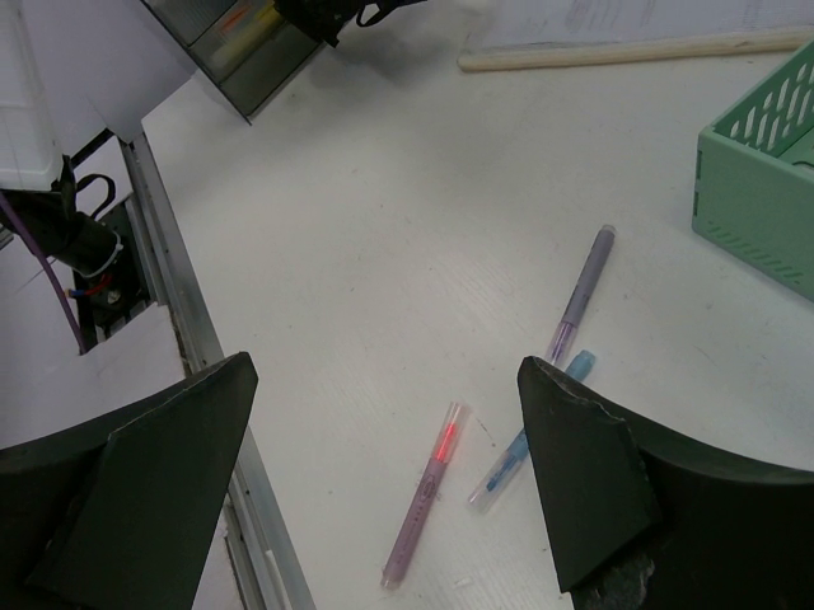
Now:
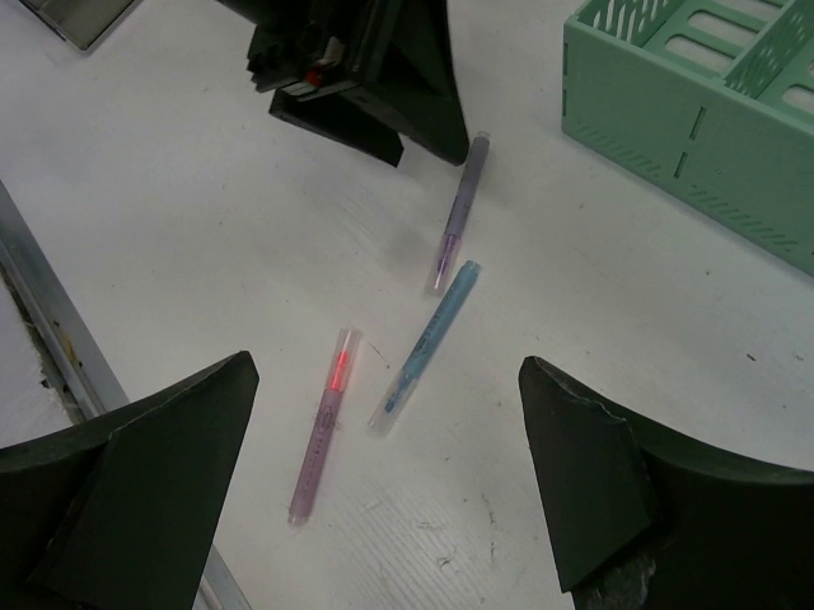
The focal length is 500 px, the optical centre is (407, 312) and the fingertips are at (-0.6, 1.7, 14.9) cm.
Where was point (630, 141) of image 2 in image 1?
[765, 245]
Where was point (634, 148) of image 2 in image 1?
[770, 252]
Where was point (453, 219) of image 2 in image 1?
[571, 307]
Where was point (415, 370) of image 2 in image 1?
[520, 452]
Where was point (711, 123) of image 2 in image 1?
out of view
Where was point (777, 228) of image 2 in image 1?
out of view
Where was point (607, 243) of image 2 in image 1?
[736, 347]
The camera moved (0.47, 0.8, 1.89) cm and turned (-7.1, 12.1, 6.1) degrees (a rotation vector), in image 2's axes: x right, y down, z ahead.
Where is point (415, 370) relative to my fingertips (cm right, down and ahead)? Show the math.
In image 1: (520, 452)
Lens distortion: small
Without the rotation = (520, 452) rotated by (7.1, -12.1, -6.1) degrees = (421, 378)
Shift in y = 378 - 370 = 8 px, too small to triangulate
Depth by eye ≈ 30.1 cm
Right of the camera = (x - centre x) · depth / focal length = (415 - 407) · 30.1 / 500 = 0.5 cm
Down from the camera = (y - centre y) · depth / focal length = (370 - 312) · 30.1 / 500 = 3.5 cm
From the fingertips = (right, down, depth) - fingertips = (0.5, 3.5, 30.1) - (-0.6, 1.7, 14.9) = (1.1, 1.8, 15.2) cm
Between the fingers? no
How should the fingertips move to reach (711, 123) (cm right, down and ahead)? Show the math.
In image 1: out of view, so can't triangulate
Depth by eye ≈ 23.6 cm
Right of the camera ≈ 14.6 cm
Down from the camera ≈ -9.0 cm
From the fingertips = (right, down, depth) - fingertips = (14.6, -9.0, 23.6) - (-0.6, 1.7, 14.9) = (15.2, -10.7, 8.7) cm
Between the fingers? no
